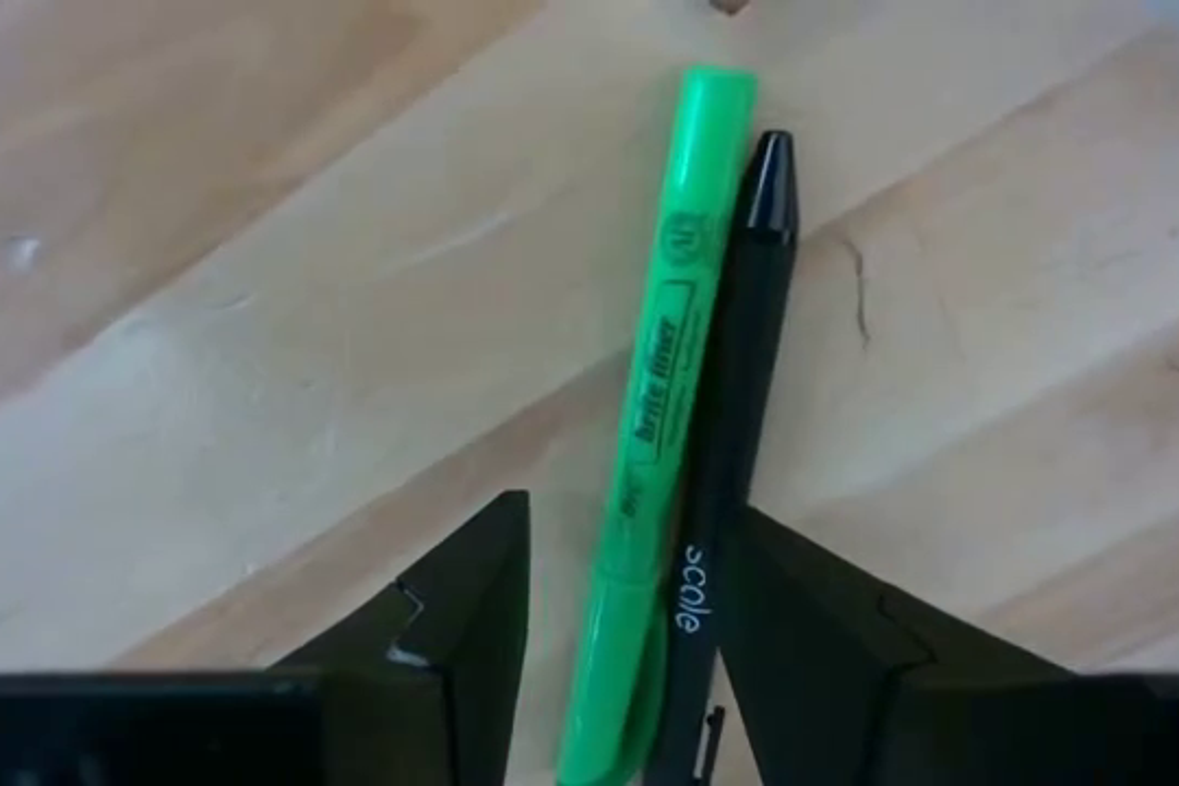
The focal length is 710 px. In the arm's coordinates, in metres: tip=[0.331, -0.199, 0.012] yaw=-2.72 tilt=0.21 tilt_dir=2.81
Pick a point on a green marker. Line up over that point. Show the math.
Green marker: at (618, 677)
Spot straight below the gripper: (619, 523)
Error right in the image ≈ 0.000 m
Error up in the image ≈ -0.027 m
Image right, in the arm's axes = (cos(yaw), sin(yaw)) = (cos(-2.72), sin(-2.72)) = (-0.912, -0.409)
Image up, in the arm's axes = (-sin(yaw), cos(yaw)) = (0.409, -0.912)
Move = error right × image right + error up × image up = 0.000 × (-0.912, -0.409) + (-0.027) × (0.409, -0.912) = (-0.011, 0.025) m
Target = tip + move = (0.331, -0.199) + (-0.011, 0.025) = (0.320, -0.174) m
Length of the move = √((-0.011)² + 0.025²) = 0.027 m
Lined up before the move (within 0.02 m)? 0.027 ≥ 0.02, so no
